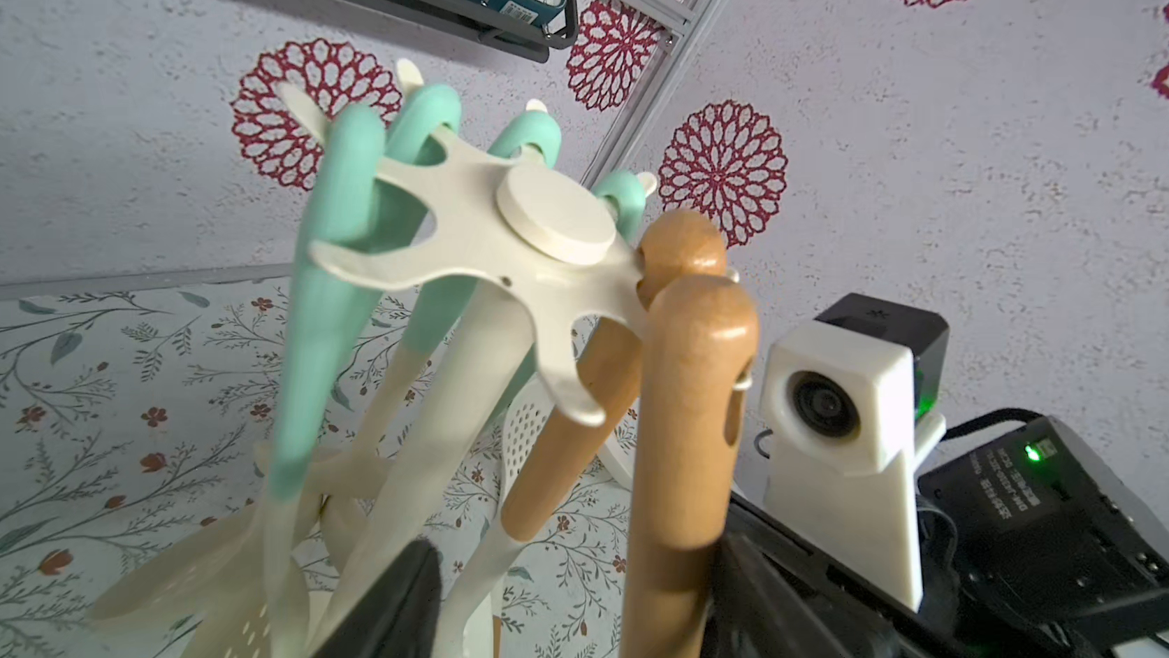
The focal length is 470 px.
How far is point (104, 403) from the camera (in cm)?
38.0
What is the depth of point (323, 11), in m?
0.422
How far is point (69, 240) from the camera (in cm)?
42.8
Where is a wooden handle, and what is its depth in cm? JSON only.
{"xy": [669, 494], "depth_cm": 8.1}
